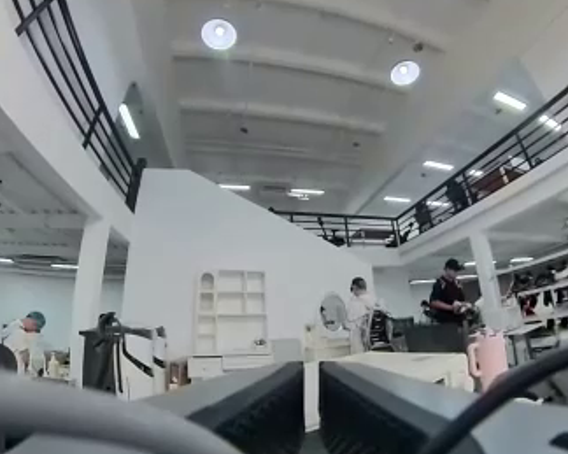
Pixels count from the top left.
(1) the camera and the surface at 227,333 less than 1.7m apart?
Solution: No.
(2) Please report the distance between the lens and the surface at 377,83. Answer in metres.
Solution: 5.3
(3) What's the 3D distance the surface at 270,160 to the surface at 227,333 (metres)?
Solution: 5.3
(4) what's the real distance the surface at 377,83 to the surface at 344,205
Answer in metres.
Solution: 4.9
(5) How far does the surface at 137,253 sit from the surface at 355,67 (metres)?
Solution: 5.5
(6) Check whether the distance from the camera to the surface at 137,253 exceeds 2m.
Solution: Yes.
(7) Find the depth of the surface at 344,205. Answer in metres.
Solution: 9.5
